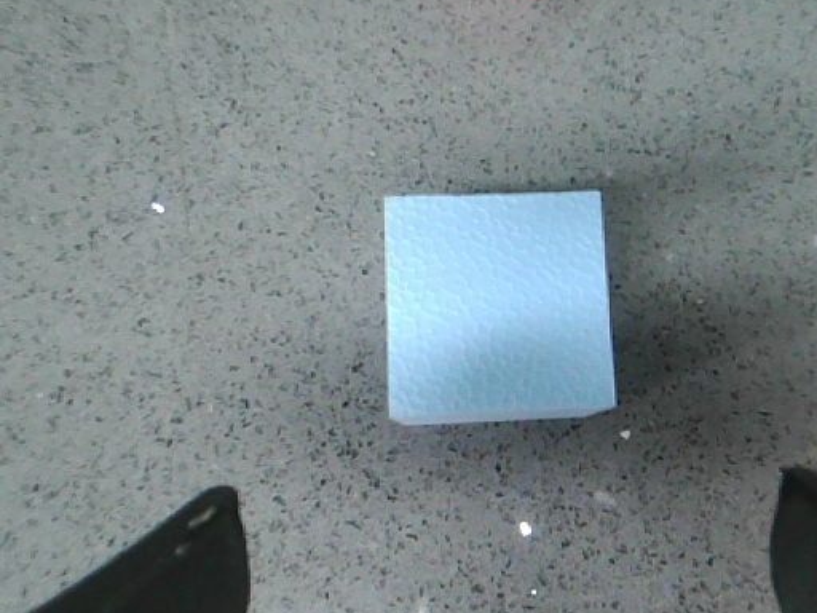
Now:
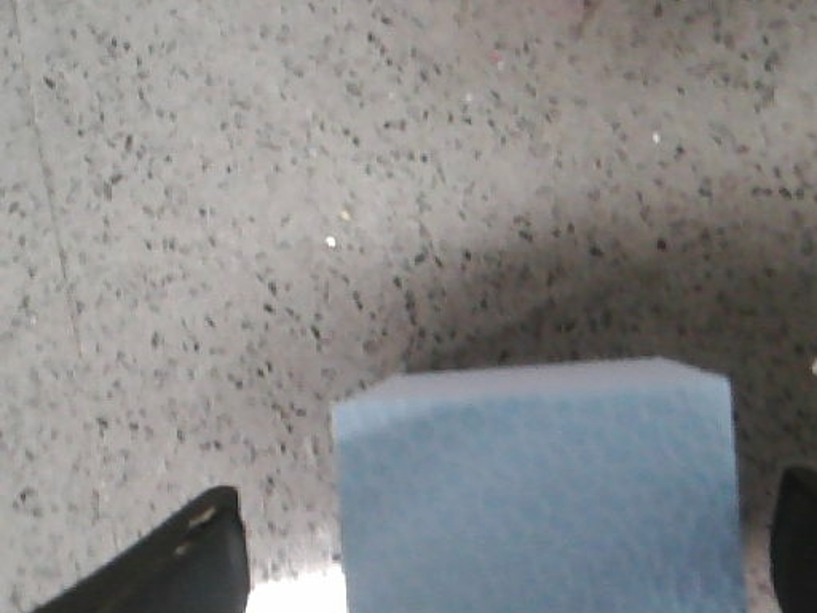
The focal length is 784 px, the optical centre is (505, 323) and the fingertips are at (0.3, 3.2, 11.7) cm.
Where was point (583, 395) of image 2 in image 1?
[519, 198]
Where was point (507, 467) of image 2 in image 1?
[478, 233]
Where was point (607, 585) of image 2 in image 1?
[532, 295]
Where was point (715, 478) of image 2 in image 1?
[591, 244]
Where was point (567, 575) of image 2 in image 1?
[510, 289]
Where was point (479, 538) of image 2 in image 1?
[462, 269]
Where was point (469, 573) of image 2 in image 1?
[456, 287]
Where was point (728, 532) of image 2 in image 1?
[599, 271]
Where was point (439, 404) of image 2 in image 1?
[442, 201]
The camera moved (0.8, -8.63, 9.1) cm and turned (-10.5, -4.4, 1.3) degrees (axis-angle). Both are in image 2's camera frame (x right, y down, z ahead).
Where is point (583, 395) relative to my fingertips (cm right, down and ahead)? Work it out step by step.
In image 1: (519, 198)
Lens distortion: small
With the camera's turn undone = (519, 198) rotated by (10.5, 4.4, -1.3) degrees = (577, 42)
Parallax in y = 42 − 395 = -353 px
Pixels from centre = 42 − 323 = -281 px
Depth = (focal length × move down − pixels from centre × move ahead) ÷ parallax = (784 × (-8.63) − (-281) × 9.1) ÷ (-353) = (-6765.92 − (-2557.1)) ÷ (-353) = -4208.82 ÷ (-353) = 11.9 cm
Right of the camera = (x − centre x) × depth ÷ focal length = (583 − 505) × 11.9 ÷ 784 = 1.2 cm
Down from the camera = (y − centre y) × depth ÷ focal length = (395 − 323) × 11.9 ÷ 784 = 1.1 cm
Offset = (right, down, depth) − fingertips = (1.2, 1.1, 11.9) − (0.3, 3.2, 11.7) = (0.9, -2.1, 0.2) cm
If I closed now, would that point be between the fingertips? no
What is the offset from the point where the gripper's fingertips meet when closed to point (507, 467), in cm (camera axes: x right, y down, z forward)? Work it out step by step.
In image 1: (478, 233)
Lens distortion: small
With the camera's turn undone = (478, 233) rotated by (10.5, 4.4, -1.3) degrees = (535, 82)
Parallax in y = 82 − 467 = -385 px
Pixels from centre = 82 − 323 = -241 px
Depth = (focal length × move down − pixels from centre × move ahead) ÷ parallax = (784 × (-8.63) − (-241) × 9.1) ÷ (-385) = (-6765.92 − (-2193.1)) ÷ (-385) = -4572.82 ÷ (-385) = 11.9 cm
Right of the camera = (x − centre x) × depth ÷ focal length = (507 − 505) × 11.9 ÷ 784 = 0.0 cm
Down from the camera = (y − centre y) × depth ÷ focal length = (467 − 323) × 11.9 ÷ 784 = 2.2 cm
Offset = (right, down, depth) − fingertips = (0.0, 2.2, 11.9) − (0.3, 3.2, 11.7) = (-0.3, -1.0, 0.2) cm
If I closed now, would that point be between the fingertips? maybe
